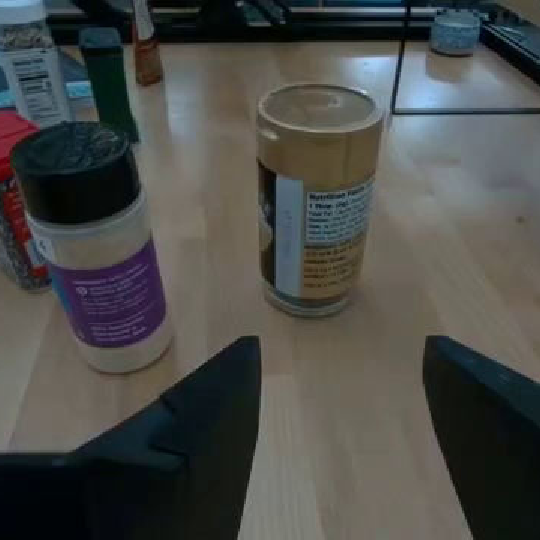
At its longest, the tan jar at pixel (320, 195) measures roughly 4.8 inches.
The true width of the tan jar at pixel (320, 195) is 2.2 inches.
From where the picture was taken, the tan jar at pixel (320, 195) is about 8.8 inches away.
